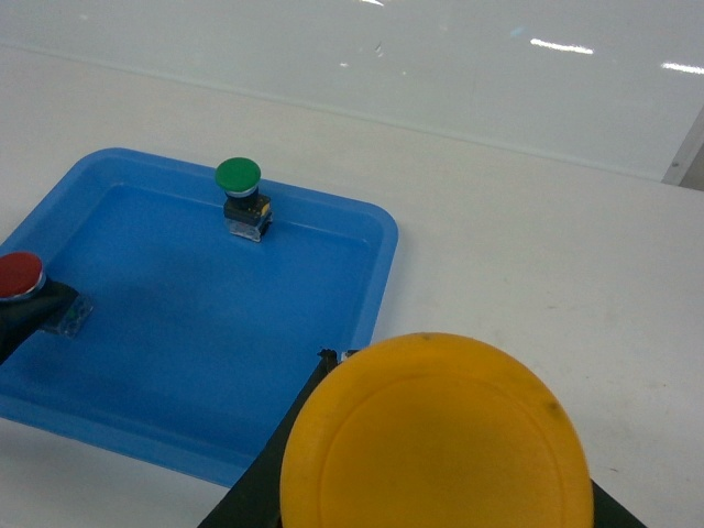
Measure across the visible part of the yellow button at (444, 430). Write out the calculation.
Real span ~ 4.2 cm
Opposite edges: (292, 430), (575, 430)
Span in pixels = 575 - 292 = 283 px
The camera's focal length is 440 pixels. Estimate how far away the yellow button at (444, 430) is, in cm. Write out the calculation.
Depth = focal length * real span / span in pixels = 440 * 4.2 / 283 = 6.5 cm
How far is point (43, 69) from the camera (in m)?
0.569
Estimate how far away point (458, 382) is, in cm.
6.5
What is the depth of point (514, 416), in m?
0.063
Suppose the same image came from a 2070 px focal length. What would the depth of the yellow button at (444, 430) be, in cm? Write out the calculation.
Depth = focal length * real span / span in pixels = 2070 * 4.2 / 283 = 30.7 cm
